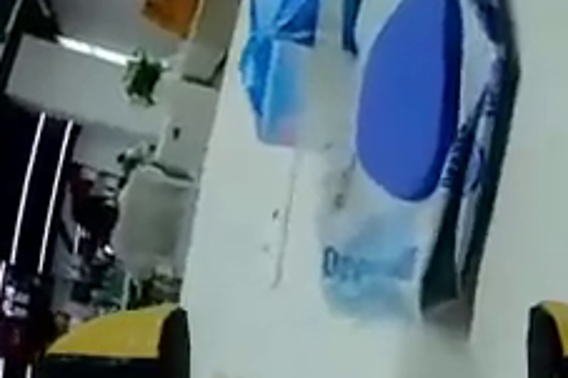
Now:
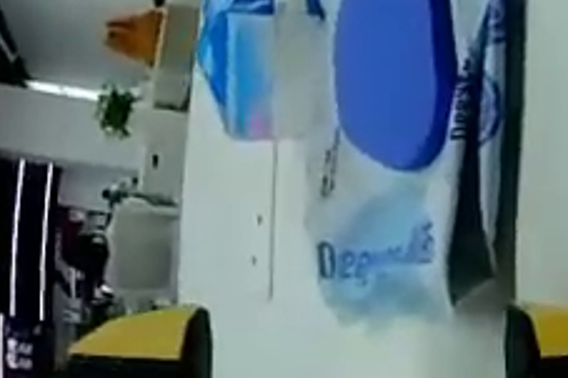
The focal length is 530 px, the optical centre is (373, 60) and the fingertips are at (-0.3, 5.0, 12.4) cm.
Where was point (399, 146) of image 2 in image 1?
[401, 179]
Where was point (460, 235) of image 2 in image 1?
[436, 263]
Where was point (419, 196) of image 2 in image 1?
[411, 223]
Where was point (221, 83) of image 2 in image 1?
[259, 95]
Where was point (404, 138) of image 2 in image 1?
[406, 174]
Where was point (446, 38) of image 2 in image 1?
[453, 99]
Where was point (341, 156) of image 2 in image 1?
[354, 178]
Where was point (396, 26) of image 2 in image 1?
[414, 79]
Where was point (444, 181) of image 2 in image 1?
[430, 218]
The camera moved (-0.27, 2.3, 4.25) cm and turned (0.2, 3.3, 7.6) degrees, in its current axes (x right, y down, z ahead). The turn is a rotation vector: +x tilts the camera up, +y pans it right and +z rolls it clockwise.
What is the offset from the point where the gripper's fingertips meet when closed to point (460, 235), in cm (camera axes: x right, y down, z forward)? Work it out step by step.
Match in image 1: (436, 263)
Lens distortion: too large to triangulate
Depth by eye: about 16.4 cm
Right of the camera: about 2.9 cm
Down from the camera: about 5.7 cm
Offset = (right, down, depth) - fingertips = (2.9, 5.7, 16.4) - (-0.3, 5.0, 12.4) = (3.2, 0.7, 4.0) cm
Is that point where the fingertips would close? no
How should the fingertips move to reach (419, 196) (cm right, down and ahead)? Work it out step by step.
Match in image 1: (411, 223)
Lens distortion: too large to triangulate
Depth by eye: about 18.9 cm
Right of the camera: about 1.7 cm
Down from the camera: about 5.0 cm
Offset = (right, down, depth) - fingertips = (1.7, 5.0, 18.9) - (-0.3, 5.0, 12.4) = (2.0, 0.0, 6.5) cm
Is that point where the fingertips would close? no
